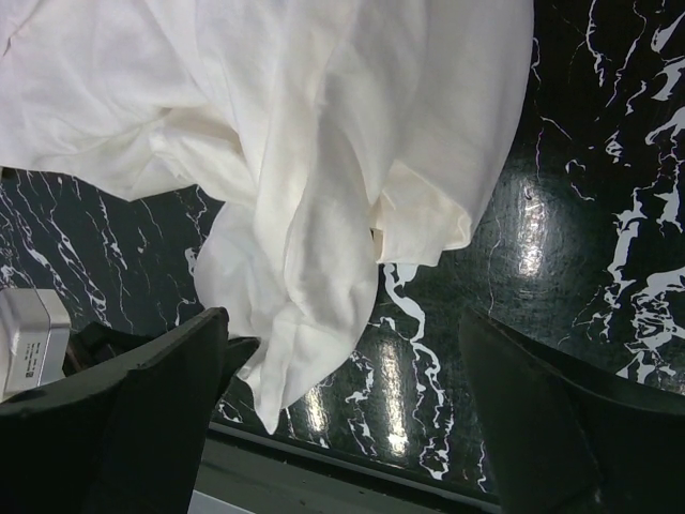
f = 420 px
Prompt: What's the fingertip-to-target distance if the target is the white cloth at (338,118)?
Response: approximately 7.3 centimetres

